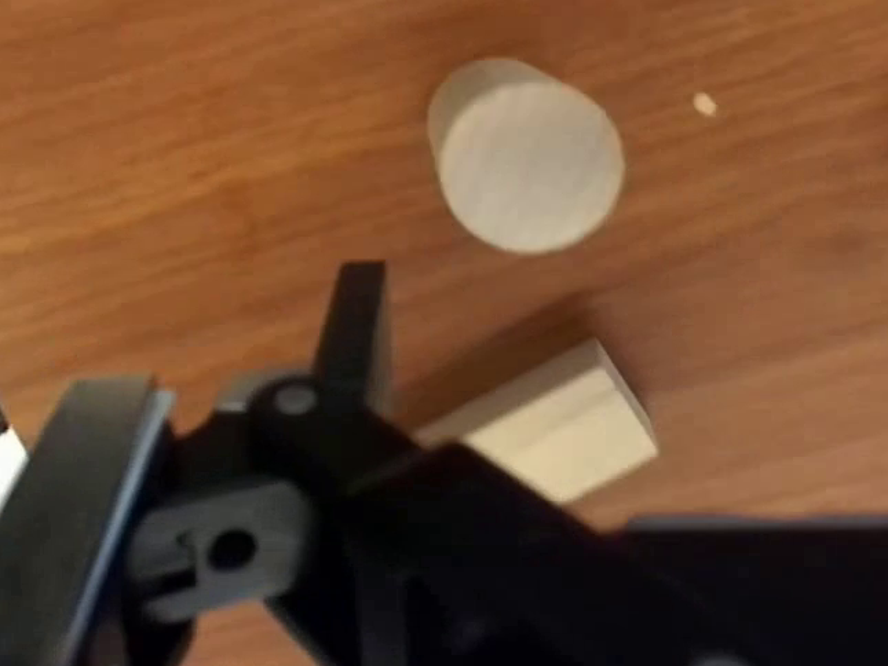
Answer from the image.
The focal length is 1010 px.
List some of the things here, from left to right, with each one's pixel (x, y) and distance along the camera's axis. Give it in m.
- wooden cylinder: [527, 163]; 0.203 m
- rectangular wooden block: [567, 427]; 0.247 m

